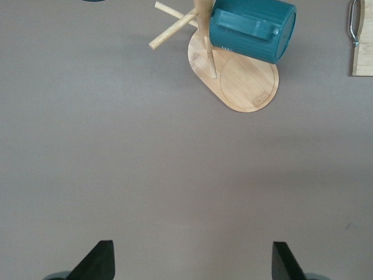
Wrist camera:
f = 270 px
- the cup located at (252, 25) z-depth: 33.4 centimetres.
- wrist frame vert delta from the tool axis to the cup located at (252, 25): Up 20.9 centimetres.
- the cup located at (252, 25) horizontal side vs hand: Right.
